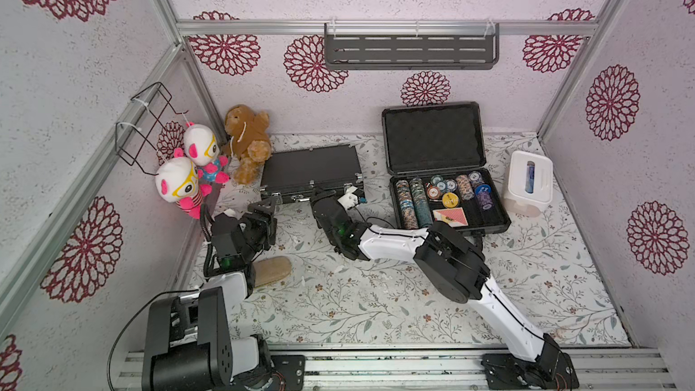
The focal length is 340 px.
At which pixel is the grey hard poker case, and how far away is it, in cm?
(434, 158), 108.8 cm
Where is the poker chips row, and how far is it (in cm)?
(416, 198), 101.9 cm
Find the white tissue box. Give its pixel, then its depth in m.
(530, 178), 1.047 m
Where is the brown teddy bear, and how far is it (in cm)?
(247, 138), 111.2 cm
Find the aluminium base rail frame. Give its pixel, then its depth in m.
(289, 365), 0.765 m
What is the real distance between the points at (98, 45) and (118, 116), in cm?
15.1
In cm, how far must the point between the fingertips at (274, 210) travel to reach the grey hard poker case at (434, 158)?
52.3
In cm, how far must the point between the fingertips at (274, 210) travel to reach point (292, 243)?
12.7
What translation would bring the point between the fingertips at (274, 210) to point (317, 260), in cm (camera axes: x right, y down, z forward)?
11.1, 14.5, 3.2
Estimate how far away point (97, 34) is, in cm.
69.4
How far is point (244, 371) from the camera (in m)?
0.615
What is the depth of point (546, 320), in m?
0.833
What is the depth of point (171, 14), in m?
0.902
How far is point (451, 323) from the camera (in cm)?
83.1
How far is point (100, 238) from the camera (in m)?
0.710
